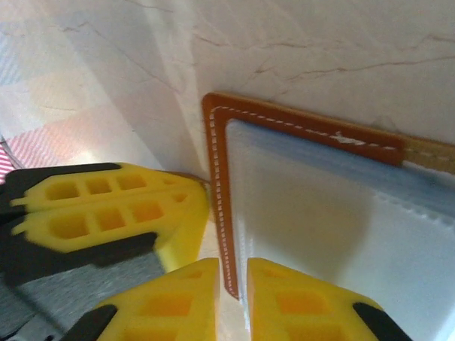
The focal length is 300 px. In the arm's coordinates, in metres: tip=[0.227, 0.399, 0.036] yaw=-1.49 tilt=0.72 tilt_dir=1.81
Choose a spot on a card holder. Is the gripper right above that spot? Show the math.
Card holder: at (331, 207)
Where the gripper would land: (262, 243)
Gap right in the picture ≈ 0.021 m
Gap up in the picture ≈ 0.028 m
Picture right, in the arm's axes = (cos(yaw), sin(yaw)) = (cos(-1.49), sin(-1.49)) = (0.081, -0.997)
Picture up, in the arm's axes = (-sin(yaw), cos(yaw)) = (0.997, 0.081)
Move = gap right × picture right + gap up × picture up = 0.021 × (0.081, -0.997) + 0.028 × (0.997, 0.081) = (0.030, -0.019) m
Goal = tip + move = (0.227, 0.399) + (0.030, -0.019) = (0.257, 0.380) m
Distance to move = √(0.030² + (-0.019)²) = 0.036 m
Lined up (within 0.02 m)? 0.036 ≥ 0.02, so no
